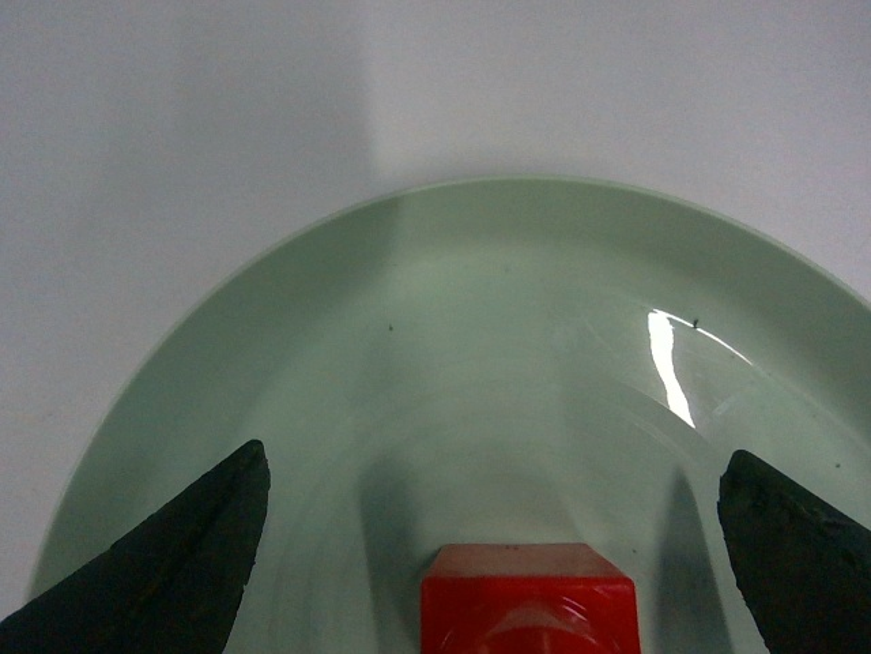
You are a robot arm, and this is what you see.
Question: Up or down: where is the red block located at column 530, row 600 in the image relative to the pale green plate located at column 545, row 301?
Answer: Down.

Question: Does the red block located at column 530, row 600 have to move farther from or closer to the camera to get to the pale green plate located at column 545, row 301?
Answer: Farther.

Question: Is the pale green plate located at column 545, row 301 left or right of the fingertips from this viewpoint?
Answer: Right.

